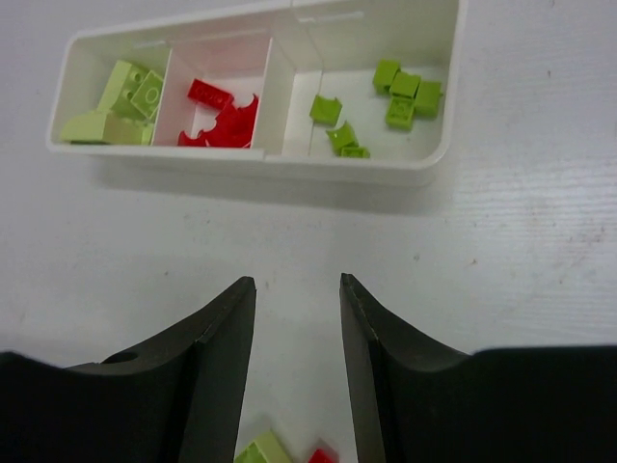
Question: If you swept your gaze across the photo from one side edge to the other, which edge, right or left, should you start from to reach the lime green brick located at (429, 91) as early as possible?
Answer: right

Question: To grab the lime green brick located at (429, 91) from the side while staying clear of the red lego located at (202, 92), approach from its right or left side, camera's view?
Answer: right

